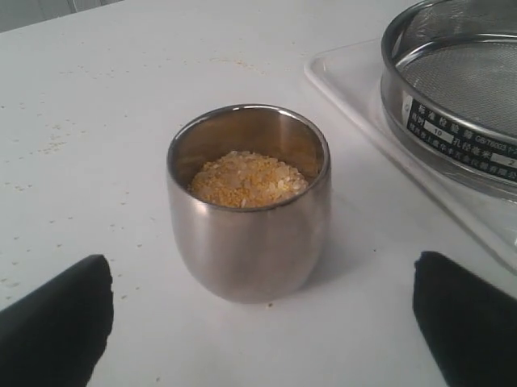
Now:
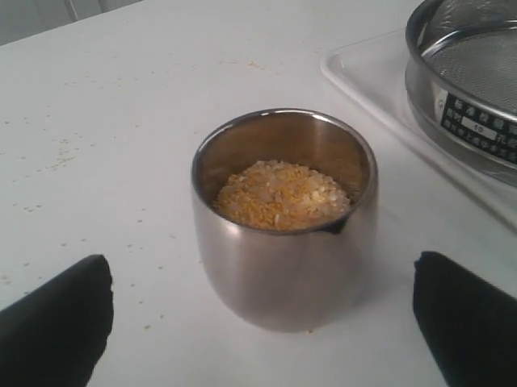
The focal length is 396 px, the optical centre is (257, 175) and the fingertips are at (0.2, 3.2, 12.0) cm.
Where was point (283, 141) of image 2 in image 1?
[254, 134]
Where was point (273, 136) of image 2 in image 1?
[244, 129]
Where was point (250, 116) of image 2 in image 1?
[223, 110]
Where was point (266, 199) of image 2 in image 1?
[236, 185]
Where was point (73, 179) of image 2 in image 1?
[63, 162]
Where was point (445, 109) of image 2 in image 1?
[410, 113]
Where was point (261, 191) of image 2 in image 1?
[232, 178]
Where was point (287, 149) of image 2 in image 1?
[257, 142]
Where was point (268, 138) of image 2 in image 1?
[240, 131]
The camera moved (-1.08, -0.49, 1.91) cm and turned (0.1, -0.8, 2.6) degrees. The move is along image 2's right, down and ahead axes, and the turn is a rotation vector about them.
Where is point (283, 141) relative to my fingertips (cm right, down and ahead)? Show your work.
Match in image 1: (254, 134)
Lens distortion: small
With the camera's turn undone = (254, 134) rotated by (-0.1, 0.8, -2.6) degrees = (258, 135)
Shift in x = 258 - 283 = -25 px
Pixels from centre = 258 - 257 = 1 px
Depth = (focal length × move right - pixels from centre × move ahead) / shift = (396 × (-1.08) - 1 × 1.91) / (-25) = (-427.68 - 1.91) / (-25) = -429.59 / (-25) = 17.2 cm
Right of the camera = (x - centre x) × depth / focal length = (283 - 257) × 17.2 / 396 = 1.1 cm
Down from the camera = (y - centre y) × depth / focal length = (141 - 175) × 17.2 / 396 = -1.5 cm
Offset = (right, down, depth) - fingertips = (1.1, -1.5, 17.2) - (0.2, 3.2, 12.0) = (0.9, -4.7, 5.2) cm
Between the fingers? no
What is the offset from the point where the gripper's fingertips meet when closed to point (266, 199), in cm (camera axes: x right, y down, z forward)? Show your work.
Match in image 1: (236, 185)
Lens distortion: small
With the camera's turn undone = (236, 185) rotated by (-0.1, 0.8, -2.6) degrees = (242, 187)
Shift in x = 242 - 266 = -24 px
Pixels from centre = 242 - 257 = -15 px
Depth = (focal length × move right - pixels from centre × move ahead) / shift = (396 × (-1.08) - (-15) × 1.91) / (-24) = (-427.68 - (-28.65)) / (-24) = -399.03 / (-24) = 16.6 cm
Right of the camera = (x - centre x) × depth / focal length = (266 - 257) × 16.6 / 396 = 0.4 cm
Down from the camera = (y - centre y) × depth / focal length = (199 - 175) × 16.6 / 396 = 1.0 cm
Offset = (right, down, depth) - fingertips = (0.4, 1.0, 16.6) - (0.2, 3.2, 12.0) = (0.2, -2.2, 4.6) cm
Between the fingers? no
